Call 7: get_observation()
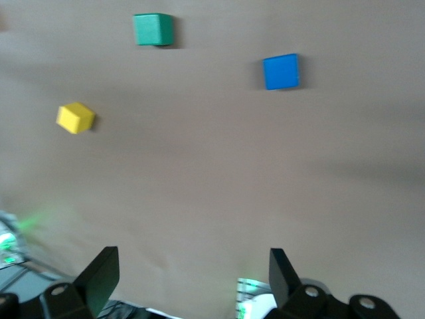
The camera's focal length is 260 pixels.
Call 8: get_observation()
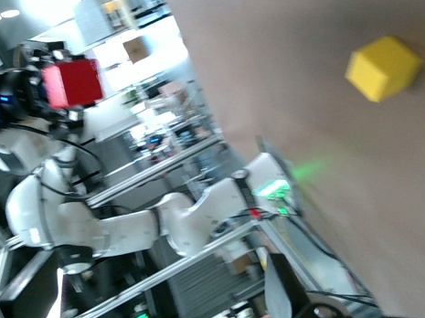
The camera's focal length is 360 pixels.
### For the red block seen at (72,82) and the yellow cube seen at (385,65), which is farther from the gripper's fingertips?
yellow cube

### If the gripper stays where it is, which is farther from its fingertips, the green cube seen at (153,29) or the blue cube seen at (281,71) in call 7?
green cube

